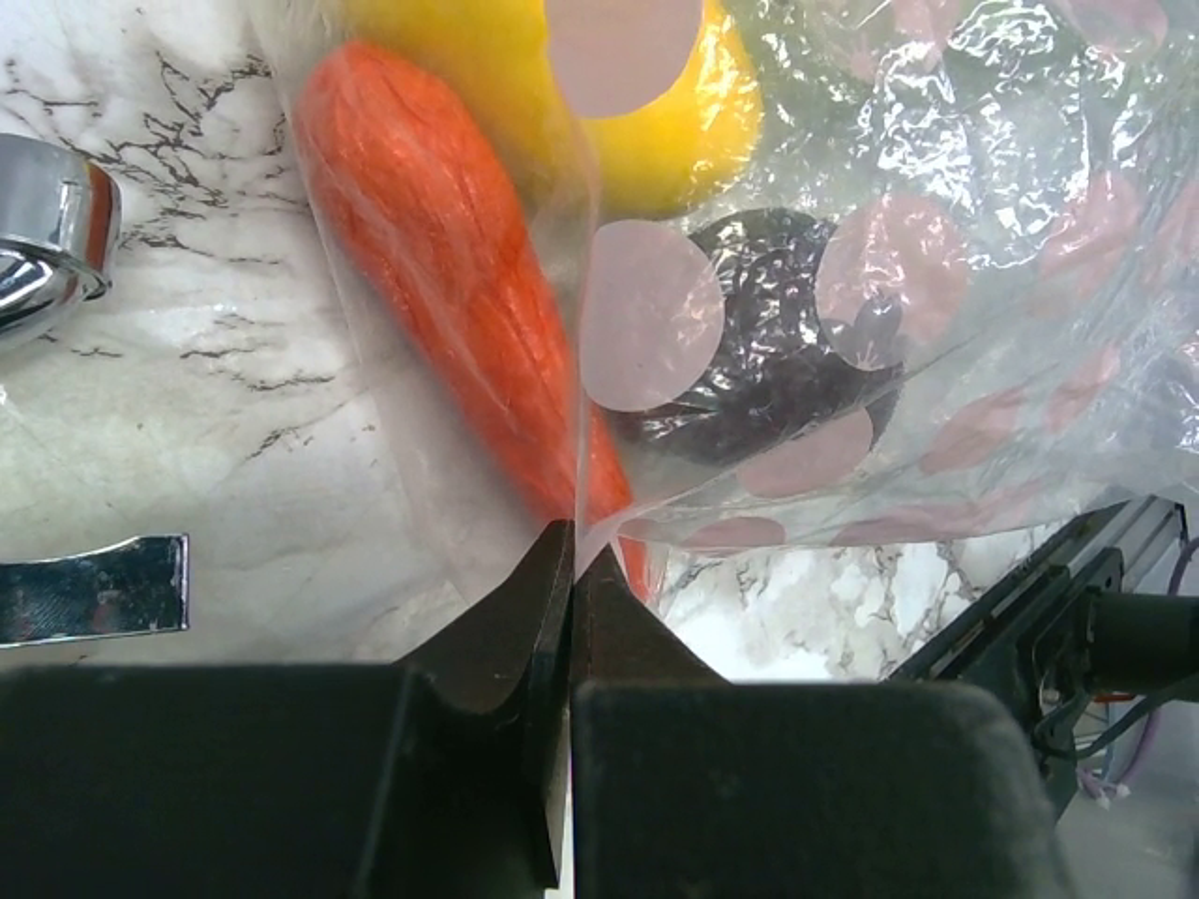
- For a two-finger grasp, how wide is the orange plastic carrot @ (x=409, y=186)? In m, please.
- Just about 0.033 m.
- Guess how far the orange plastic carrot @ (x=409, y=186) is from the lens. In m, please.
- Somewhere near 0.139 m.
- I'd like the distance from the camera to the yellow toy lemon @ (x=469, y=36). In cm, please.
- 14.3 cm, roughly.
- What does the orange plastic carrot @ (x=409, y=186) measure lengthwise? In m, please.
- About 0.087 m.
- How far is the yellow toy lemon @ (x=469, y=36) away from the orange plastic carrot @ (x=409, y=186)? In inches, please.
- My estimate is 1.3 in.
